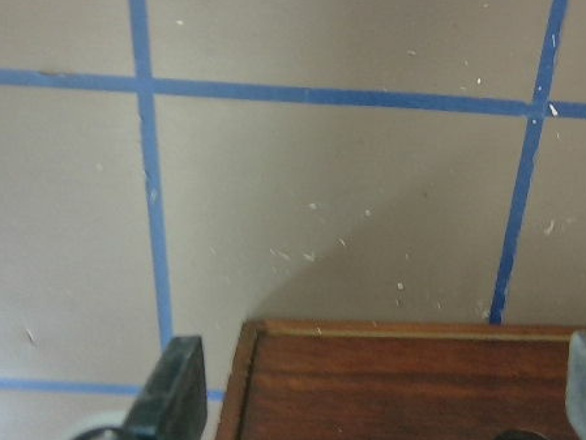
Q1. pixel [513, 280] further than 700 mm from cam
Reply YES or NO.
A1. NO.

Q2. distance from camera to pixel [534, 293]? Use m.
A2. 0.415

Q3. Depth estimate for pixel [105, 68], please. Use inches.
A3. 14.4

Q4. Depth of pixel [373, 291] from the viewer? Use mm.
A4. 425

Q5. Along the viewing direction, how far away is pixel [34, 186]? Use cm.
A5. 40.8

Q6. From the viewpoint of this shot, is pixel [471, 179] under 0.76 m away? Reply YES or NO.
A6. YES.

